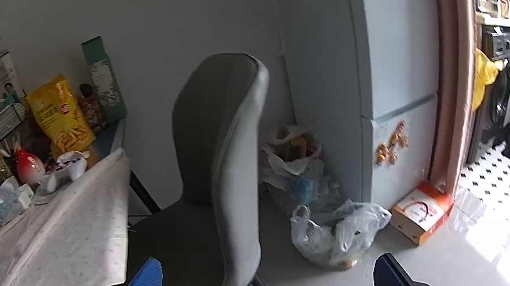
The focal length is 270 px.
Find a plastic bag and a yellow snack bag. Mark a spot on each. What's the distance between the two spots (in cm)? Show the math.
Plastic bag: pixel (343, 234), depth ≈ 93.3 cm
Yellow snack bag: pixel (54, 106), depth ≈ 67.2 cm
Offset across the image ≈ 109.3 cm
Depth offset = 93.3 - 67.2 = 26.1 cm
Straight-line distance = √(offset across the image² + depth offset²) = √(109.3² + 26.1²) = 112.4 cm
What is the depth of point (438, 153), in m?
1.067
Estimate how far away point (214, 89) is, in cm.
63.9
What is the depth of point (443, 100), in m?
0.912
